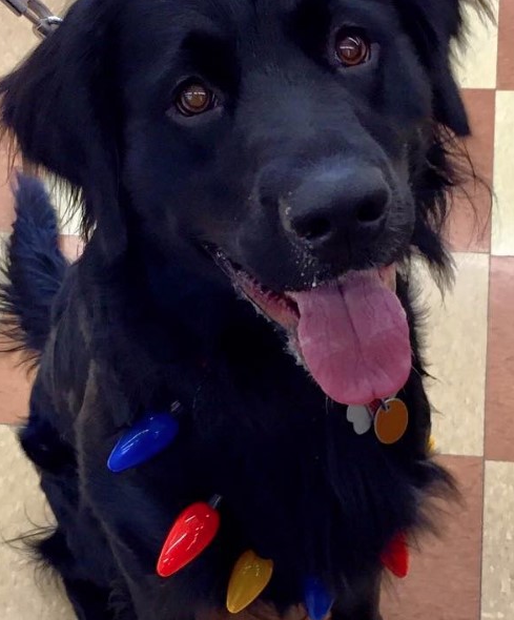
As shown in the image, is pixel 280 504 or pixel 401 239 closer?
pixel 401 239

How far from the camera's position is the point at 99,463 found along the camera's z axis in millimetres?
1242

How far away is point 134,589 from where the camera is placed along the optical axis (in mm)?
1310

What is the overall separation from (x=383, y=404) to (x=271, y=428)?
0.43ft

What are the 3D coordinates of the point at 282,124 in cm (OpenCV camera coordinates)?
(2, -18, 101)

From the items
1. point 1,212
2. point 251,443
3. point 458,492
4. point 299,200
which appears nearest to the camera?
point 299,200

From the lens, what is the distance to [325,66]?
3.49 ft

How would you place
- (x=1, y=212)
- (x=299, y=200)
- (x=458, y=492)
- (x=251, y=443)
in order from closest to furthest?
(x=299, y=200), (x=251, y=443), (x=458, y=492), (x=1, y=212)

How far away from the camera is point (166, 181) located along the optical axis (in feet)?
3.51

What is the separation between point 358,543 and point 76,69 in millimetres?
622

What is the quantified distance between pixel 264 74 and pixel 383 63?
135mm

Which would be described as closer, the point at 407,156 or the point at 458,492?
the point at 407,156

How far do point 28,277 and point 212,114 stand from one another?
2.15ft

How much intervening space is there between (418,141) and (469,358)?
78 centimetres

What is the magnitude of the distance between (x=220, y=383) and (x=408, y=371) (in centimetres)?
21

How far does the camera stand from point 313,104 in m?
1.02

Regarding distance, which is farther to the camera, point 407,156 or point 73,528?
point 73,528

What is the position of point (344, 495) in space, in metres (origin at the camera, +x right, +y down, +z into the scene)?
(0.10, 0.21, 1.20)

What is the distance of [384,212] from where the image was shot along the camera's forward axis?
3.10ft

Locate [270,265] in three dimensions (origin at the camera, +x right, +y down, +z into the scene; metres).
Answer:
(0.01, -0.04, 0.98)

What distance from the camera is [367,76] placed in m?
1.08

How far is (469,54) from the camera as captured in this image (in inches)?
85.4

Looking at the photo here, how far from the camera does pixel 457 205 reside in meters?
2.00
